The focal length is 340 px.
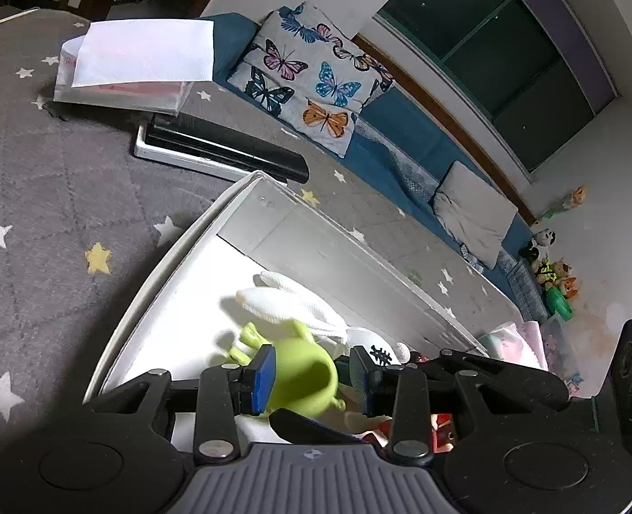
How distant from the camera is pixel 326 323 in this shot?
0.716ft

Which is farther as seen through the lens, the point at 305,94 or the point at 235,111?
the point at 305,94

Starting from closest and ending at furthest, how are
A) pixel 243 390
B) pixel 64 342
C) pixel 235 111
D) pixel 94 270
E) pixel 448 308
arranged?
pixel 243 390, pixel 64 342, pixel 94 270, pixel 235 111, pixel 448 308

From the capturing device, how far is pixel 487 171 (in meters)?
2.29

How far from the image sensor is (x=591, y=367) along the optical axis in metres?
1.51

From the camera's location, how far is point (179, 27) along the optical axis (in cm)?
22.7

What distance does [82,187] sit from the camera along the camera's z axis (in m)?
0.20

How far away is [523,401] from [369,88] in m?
1.61

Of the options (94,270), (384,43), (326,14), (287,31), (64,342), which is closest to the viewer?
(64,342)

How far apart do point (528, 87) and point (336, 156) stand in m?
2.11

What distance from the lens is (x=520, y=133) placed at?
2.44 metres

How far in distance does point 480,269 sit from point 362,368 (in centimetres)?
195.8

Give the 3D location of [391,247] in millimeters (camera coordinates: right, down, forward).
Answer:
(103, -13, 446)

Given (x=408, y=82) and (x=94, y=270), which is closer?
(x=94, y=270)

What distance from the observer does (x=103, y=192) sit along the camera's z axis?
20.9 centimetres

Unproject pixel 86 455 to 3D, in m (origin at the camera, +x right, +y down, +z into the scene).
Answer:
(-0.047, 0.040, 0.047)

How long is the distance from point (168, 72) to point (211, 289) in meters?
0.18

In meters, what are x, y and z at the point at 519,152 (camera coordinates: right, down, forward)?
(1.863, -0.985, 2.553)

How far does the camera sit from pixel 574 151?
2254 mm

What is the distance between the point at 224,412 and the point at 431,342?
25.4 cm

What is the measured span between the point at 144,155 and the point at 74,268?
12.6 centimetres

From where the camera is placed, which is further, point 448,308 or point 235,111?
point 448,308

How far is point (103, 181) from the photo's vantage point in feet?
0.70
